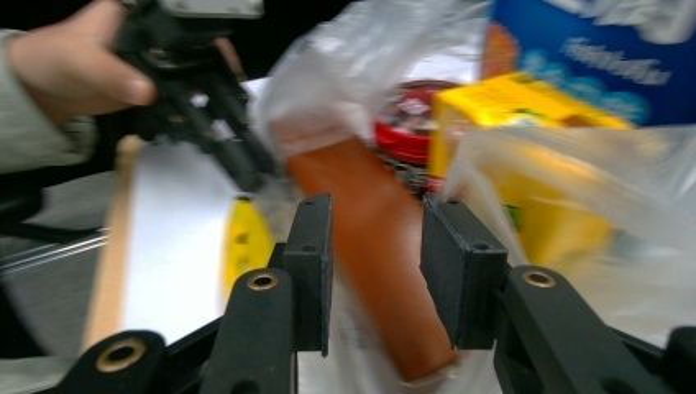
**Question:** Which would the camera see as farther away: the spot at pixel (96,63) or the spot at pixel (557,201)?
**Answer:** the spot at pixel (96,63)

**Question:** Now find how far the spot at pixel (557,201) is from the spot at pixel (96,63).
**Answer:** 10.3 in

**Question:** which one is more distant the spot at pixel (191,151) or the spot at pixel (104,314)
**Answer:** the spot at pixel (191,151)

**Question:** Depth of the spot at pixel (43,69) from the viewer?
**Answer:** 9.3 in

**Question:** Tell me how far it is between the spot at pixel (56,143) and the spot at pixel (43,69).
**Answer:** 2.5 in

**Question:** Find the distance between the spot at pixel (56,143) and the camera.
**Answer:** 10.9 in

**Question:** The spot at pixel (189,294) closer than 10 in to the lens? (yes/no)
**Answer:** yes

